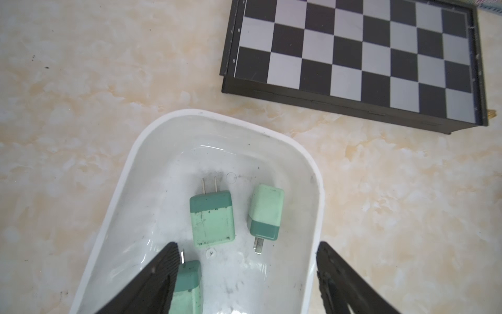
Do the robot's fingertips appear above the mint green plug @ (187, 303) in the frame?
Yes.
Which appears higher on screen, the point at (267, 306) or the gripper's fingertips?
The gripper's fingertips.
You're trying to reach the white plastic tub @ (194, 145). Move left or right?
Left.
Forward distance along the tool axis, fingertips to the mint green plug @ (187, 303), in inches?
0.8 in.
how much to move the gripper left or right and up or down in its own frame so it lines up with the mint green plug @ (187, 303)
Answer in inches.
Left 2.2 in, down 3.7 in.
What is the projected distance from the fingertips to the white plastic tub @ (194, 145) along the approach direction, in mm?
122 mm.
